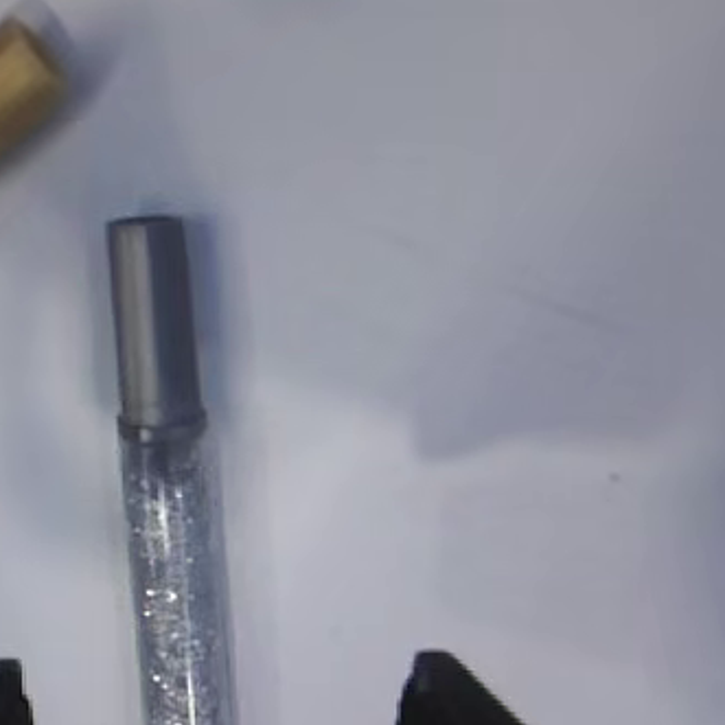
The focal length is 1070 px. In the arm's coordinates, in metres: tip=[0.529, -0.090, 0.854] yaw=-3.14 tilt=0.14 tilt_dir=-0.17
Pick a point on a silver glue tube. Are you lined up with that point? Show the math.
Silver glue tube: pixel (174, 653)
Going straight down, the gripper lands at: (248, 479)
Offset right in the picture: about -0.010 m
Offset up in the picture: about -0.025 m
Picture right, in the arm's axes = (cos(yaw), sin(yaw)) = (cos(-3.14), sin(-3.14)) = (-1.000, -0.002)
Picture up, in the arm's axes = (-sin(yaw), cos(yaw)) = (0.002, -1.000)
Move = offset right * picture right + offset up * picture up = -0.010 * (-1.000, -0.002) + (-0.025) * (0.002, -1.000) = (0.010, 0.025) m
Target = tip + move = (0.529, -0.090) + (0.010, 0.025) = (0.539, -0.065) m
Distance to move = sqrt(0.010^2 + 0.025^2) = 0.027 m
Lined up (within 0.02 m)? 0.027 >= 0.02, so no
